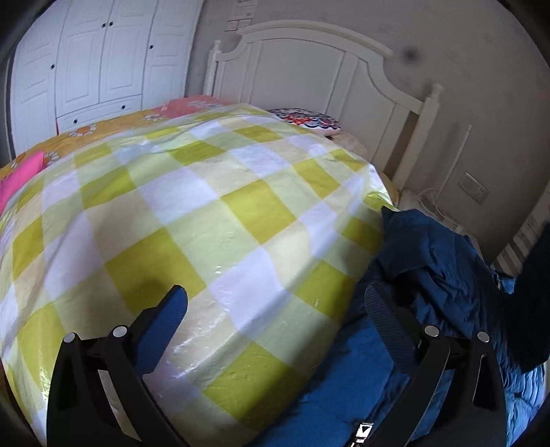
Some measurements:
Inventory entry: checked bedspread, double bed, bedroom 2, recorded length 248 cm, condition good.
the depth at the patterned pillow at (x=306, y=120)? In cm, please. 76.5
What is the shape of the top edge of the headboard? Curved, arched in the middle
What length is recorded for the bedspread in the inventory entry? 248 cm
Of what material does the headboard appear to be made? The headboard appears to be made of painted wood.
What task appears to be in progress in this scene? Handling or folding a jacket
